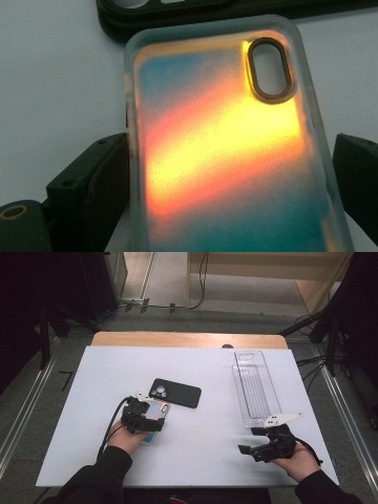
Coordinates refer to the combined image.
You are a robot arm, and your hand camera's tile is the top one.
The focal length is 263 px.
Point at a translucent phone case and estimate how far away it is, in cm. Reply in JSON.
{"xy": [219, 164], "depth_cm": 8.4}
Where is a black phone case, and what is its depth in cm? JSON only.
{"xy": [189, 12], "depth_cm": 9.8}
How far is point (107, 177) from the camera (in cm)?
7.2
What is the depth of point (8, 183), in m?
0.099
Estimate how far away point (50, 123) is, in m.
0.107
